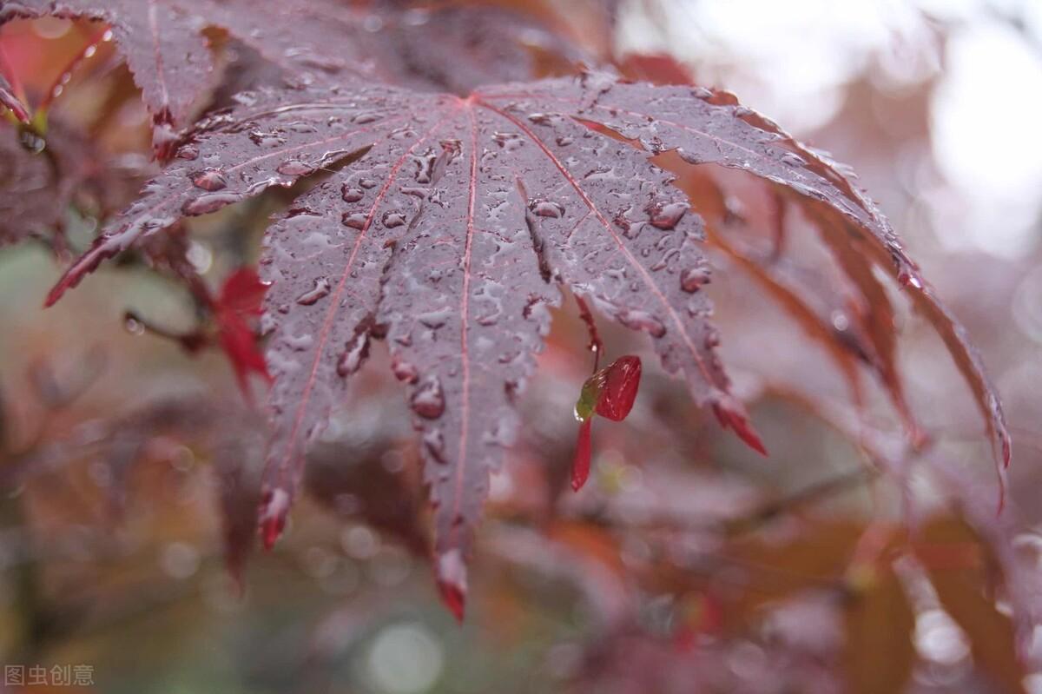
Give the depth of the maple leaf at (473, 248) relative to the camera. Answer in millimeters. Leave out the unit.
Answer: 119
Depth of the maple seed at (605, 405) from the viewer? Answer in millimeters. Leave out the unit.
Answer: 129
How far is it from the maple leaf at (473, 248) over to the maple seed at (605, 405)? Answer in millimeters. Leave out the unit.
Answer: 24
